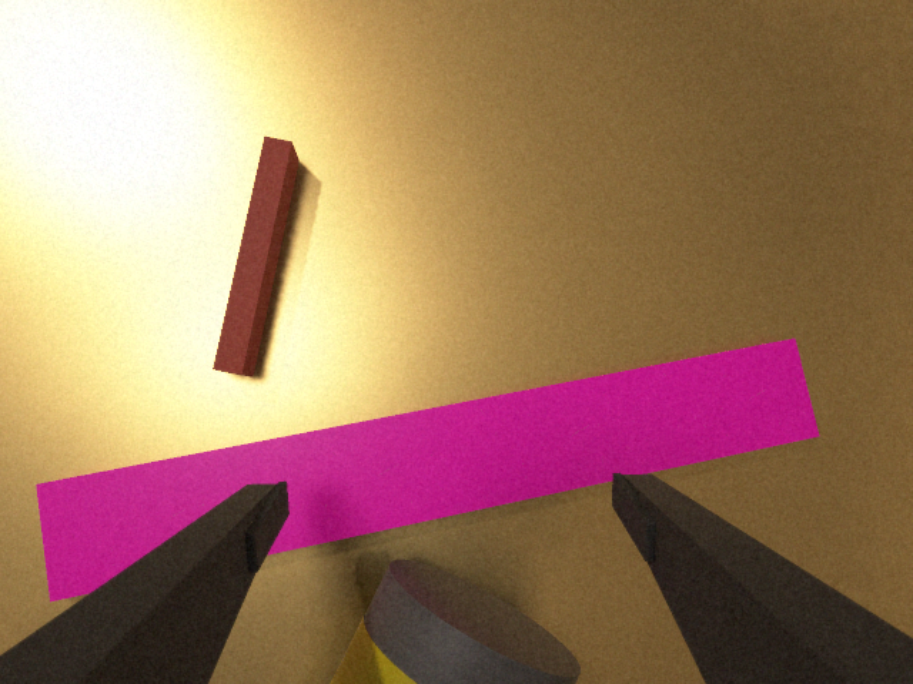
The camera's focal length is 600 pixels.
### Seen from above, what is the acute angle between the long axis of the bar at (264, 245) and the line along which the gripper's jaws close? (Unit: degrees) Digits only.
79

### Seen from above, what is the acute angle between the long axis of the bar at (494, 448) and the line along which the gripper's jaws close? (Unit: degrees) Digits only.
10

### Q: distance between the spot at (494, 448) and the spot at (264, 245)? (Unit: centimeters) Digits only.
9.8

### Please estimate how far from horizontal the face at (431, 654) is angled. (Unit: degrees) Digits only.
28

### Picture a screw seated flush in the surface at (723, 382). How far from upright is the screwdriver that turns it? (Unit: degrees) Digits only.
0

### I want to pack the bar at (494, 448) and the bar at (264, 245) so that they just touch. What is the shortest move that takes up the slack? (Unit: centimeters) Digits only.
2.1

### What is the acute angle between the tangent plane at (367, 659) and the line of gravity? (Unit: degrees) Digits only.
29

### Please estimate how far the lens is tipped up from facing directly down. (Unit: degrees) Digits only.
9

